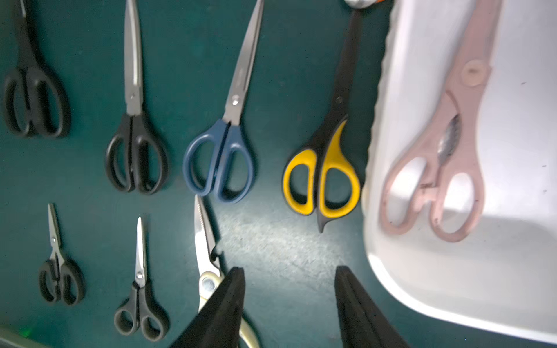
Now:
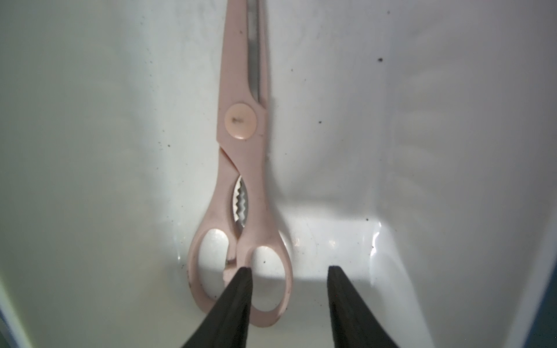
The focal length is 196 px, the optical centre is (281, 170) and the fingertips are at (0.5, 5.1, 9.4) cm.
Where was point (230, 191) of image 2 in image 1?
[446, 126]
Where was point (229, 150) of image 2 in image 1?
[457, 93]
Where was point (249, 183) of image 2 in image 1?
[467, 120]
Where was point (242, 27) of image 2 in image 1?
[490, 10]
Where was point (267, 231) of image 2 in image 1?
[473, 159]
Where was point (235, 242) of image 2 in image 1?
[438, 168]
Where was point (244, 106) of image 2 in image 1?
[481, 62]
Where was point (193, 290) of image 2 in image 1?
[382, 209]
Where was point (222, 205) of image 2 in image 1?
[437, 137]
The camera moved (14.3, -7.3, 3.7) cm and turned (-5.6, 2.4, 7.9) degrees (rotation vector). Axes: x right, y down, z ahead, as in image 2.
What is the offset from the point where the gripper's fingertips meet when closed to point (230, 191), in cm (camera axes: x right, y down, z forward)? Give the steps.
In image 1: (446, 126)
Lens distortion: small
Corrected for the turn = (446, 126) rotated by (5.6, -2.4, -7.9) degrees = (429, 85)
Disparity in x = 429 − 230 = 199 px
Pixels from centre = 429 − 281 = 148 px
Depth = (focal length × move right − pixels from centre × move ahead) ÷ disparity = (196 × 14.3 − 148 × 3.7) ÷ 199 = (2802.8 − 547.6) ÷ 199 = 2255.2 ÷ 199 = 11.3 cm
Right of the camera = (x − centre x) × depth ÷ focal length = (230 − 281) × 11.3 ÷ 196 = -2.9 cm
Down from the camera = (y − centre y) × depth ÷ focal length = (191 − 170) × 11.3 ÷ 196 = 1.2 cm
From the fingertips = (right, down, depth) − fingertips = (-2.9, 1.2, 11.3) − (0.5, 5.1, 9.4) = (-3.4, -3.9, 1.9) cm
Between the fingers? no
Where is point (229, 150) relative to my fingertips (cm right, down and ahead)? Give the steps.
In image 1: (457, 93)
Lens distortion: small
Corrected for the turn = (457, 93) rotated by (5.6, -2.4, -7.9) degrees = (437, 49)
Disparity in x = 437 − 229 = 208 px
Pixels from centre = 437 − 281 = 156 px
Depth = (focal length × move right − pixels from centre × move ahead) ÷ disparity = (196 × 14.3 − 156 × 3.7) ÷ 208 = (2802.8 − 577.2) ÷ 208 = 2225.6 ÷ 208 = 10.7 cm
Right of the camera = (x − centre x) × depth ÷ focal length = (229 − 281) × 10.7 ÷ 196 = -2.8 cm
Down from the camera = (y − centre y) × depth ÷ focal length = (150 − 170) × 10.7 ÷ 196 = -1.1 cm
From the fingertips = (right, down, depth) − fingertips = (-2.8, -1.1, 10.7) − (0.5, 5.1, 9.4) = (-3.3, -6.2, 1.3) cm
Between the fingers? no
